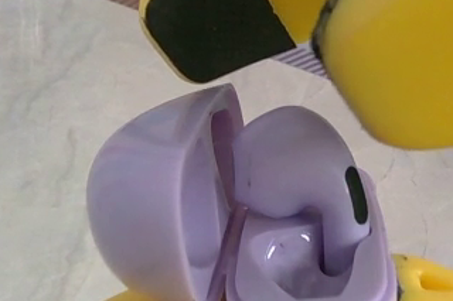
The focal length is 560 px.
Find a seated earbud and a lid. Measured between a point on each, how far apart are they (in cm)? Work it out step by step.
Seated earbud: pixel (296, 168), depth ≈ 7.3 cm
Lid: pixel (160, 183), depth ≈ 5.9 cm
Offset across the image ≈ 1.4 cm
Depth offset = 7.3 - 5.9 = 1.4 cm
Total distance = √(offset across the image² + depth offset²) = √(1.4² + 1.4²) = 2.0 cm
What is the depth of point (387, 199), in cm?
54.7
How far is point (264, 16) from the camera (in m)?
0.10
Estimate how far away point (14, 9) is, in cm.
66.0
